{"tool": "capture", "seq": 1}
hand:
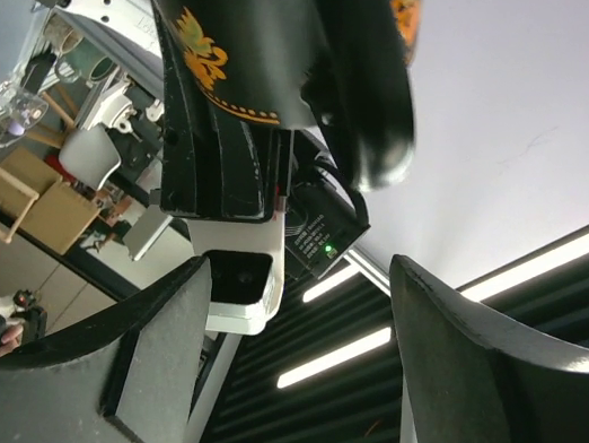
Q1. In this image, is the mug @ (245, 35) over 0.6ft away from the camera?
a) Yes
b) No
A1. b) No

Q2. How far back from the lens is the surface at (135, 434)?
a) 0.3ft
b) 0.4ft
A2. a) 0.3ft

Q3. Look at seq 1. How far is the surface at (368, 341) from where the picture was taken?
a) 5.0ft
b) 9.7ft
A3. b) 9.7ft

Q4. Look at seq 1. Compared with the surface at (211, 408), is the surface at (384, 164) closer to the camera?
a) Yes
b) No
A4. a) Yes

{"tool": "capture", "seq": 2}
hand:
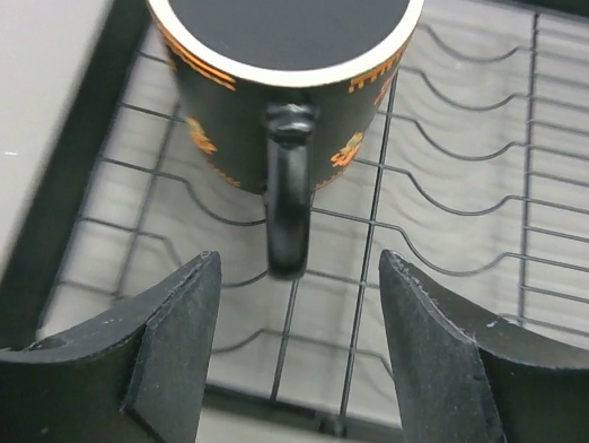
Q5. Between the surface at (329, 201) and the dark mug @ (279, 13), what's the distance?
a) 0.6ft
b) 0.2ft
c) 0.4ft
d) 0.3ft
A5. c) 0.4ft

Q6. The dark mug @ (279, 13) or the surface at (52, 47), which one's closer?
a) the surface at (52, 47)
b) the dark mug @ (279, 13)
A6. b) the dark mug @ (279, 13)

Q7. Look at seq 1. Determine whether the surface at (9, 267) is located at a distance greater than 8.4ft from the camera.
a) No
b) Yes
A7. b) Yes

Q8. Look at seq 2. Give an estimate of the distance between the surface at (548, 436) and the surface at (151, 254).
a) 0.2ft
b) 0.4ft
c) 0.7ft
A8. c) 0.7ft

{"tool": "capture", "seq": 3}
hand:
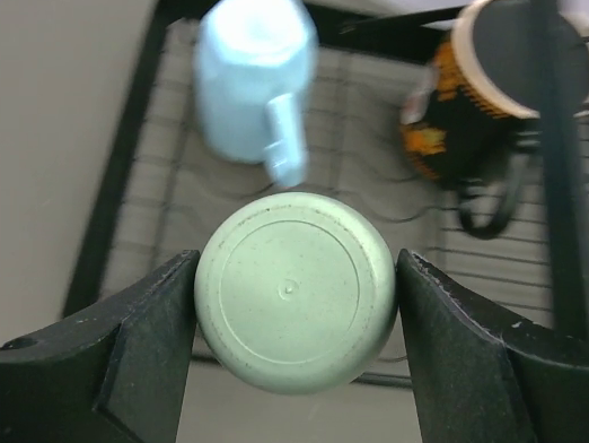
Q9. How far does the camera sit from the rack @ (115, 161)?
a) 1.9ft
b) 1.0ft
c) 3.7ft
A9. b) 1.0ft

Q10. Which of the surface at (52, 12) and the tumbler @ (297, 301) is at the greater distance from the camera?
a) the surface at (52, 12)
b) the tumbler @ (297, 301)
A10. a) the surface at (52, 12)

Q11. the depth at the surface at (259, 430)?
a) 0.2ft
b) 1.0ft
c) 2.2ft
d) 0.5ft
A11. b) 1.0ft

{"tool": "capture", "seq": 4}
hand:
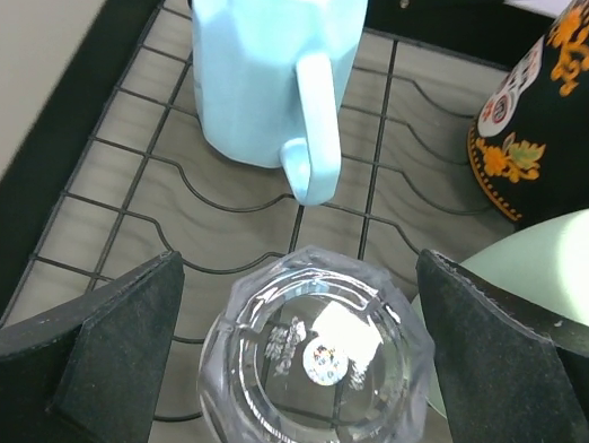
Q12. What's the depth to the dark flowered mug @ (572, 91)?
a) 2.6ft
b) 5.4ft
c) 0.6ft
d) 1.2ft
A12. c) 0.6ft

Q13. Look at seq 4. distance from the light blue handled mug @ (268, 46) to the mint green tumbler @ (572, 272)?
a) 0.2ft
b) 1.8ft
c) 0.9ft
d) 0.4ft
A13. d) 0.4ft

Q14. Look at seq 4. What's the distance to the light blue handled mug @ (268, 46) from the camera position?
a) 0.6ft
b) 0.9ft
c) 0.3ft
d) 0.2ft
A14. a) 0.6ft

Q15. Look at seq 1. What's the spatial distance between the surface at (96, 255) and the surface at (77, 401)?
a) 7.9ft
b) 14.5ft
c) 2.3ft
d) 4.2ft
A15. b) 14.5ft

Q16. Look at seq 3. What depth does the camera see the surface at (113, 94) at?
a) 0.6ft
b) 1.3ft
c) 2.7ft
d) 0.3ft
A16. b) 1.3ft

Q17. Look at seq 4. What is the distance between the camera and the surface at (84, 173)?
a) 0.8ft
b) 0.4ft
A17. a) 0.8ft

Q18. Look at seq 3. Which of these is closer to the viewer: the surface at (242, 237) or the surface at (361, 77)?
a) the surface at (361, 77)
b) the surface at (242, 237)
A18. b) the surface at (242, 237)

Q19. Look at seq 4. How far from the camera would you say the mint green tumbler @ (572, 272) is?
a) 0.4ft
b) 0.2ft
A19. a) 0.4ft

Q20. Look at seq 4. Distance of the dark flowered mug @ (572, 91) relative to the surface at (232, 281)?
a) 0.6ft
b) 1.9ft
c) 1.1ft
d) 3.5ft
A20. a) 0.6ft

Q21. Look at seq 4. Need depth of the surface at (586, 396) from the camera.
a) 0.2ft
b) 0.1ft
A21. a) 0.2ft

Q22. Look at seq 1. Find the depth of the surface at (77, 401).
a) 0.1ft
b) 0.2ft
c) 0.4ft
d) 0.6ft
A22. b) 0.2ft

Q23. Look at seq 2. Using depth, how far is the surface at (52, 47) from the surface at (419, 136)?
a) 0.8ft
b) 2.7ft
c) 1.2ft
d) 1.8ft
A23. a) 0.8ft

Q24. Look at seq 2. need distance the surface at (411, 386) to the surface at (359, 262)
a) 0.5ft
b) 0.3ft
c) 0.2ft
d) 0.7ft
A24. a) 0.5ft

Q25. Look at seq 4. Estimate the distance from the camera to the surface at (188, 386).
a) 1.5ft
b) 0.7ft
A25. b) 0.7ft

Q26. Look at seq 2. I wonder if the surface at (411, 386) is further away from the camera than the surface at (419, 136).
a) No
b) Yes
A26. a) No

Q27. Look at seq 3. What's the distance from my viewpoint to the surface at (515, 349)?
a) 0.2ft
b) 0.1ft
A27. a) 0.2ft

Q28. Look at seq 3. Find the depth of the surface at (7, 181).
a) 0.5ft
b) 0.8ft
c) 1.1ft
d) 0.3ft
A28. c) 1.1ft

